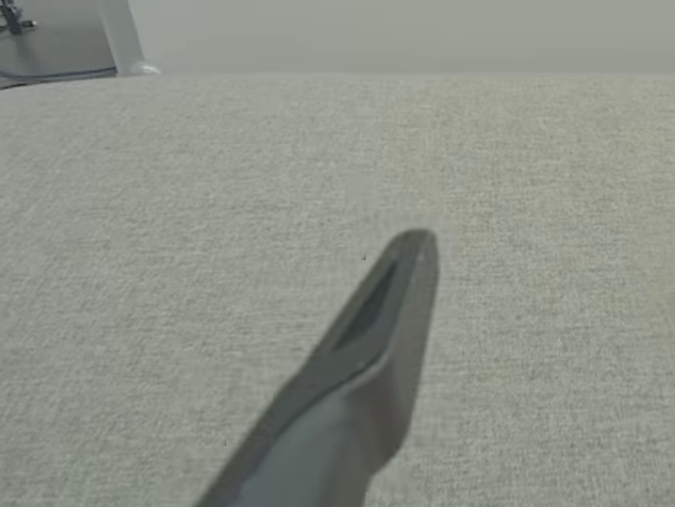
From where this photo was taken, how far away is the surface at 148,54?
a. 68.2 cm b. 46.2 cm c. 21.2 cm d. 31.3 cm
a.
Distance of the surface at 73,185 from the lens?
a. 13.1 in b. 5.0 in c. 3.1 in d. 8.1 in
a.
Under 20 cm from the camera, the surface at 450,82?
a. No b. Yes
a.
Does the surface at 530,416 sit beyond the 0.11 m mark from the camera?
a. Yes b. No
a.
